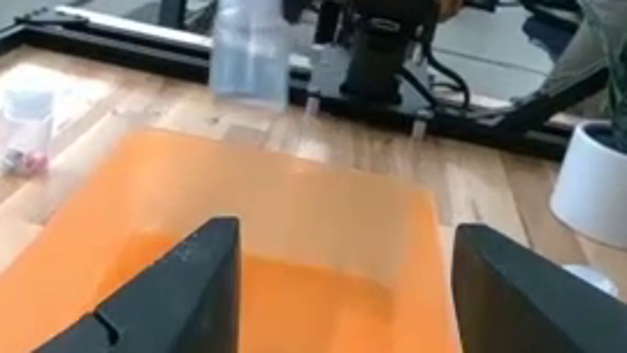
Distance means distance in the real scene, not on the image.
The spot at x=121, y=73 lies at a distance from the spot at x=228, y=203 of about 333 mm.
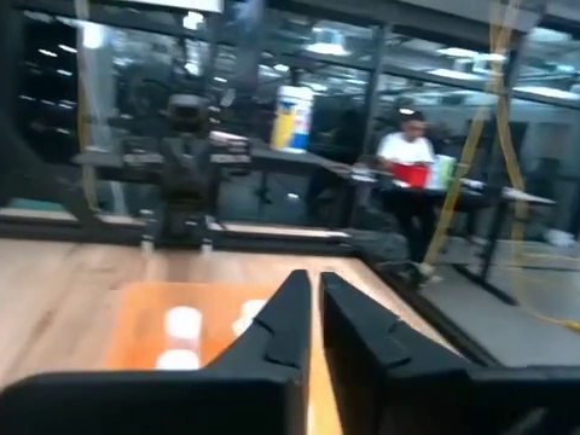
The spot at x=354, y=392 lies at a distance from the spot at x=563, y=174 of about 4641 mm.
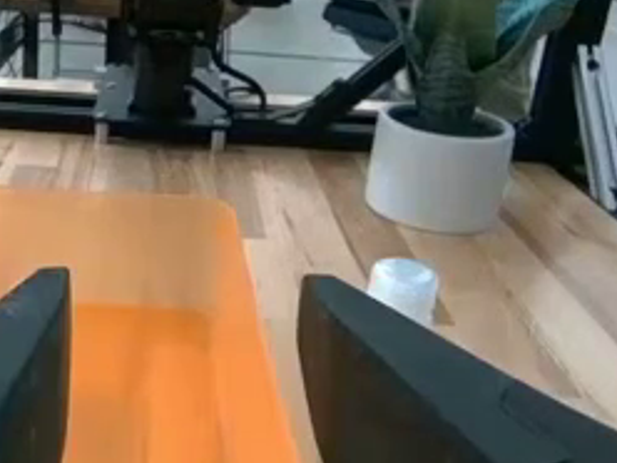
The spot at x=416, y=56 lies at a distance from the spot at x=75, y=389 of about 355 mm.
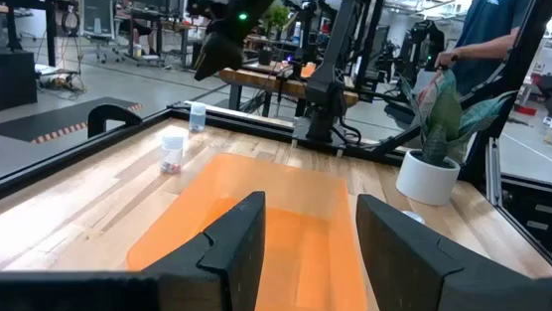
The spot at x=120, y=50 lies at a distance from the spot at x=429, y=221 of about 5279 mm.
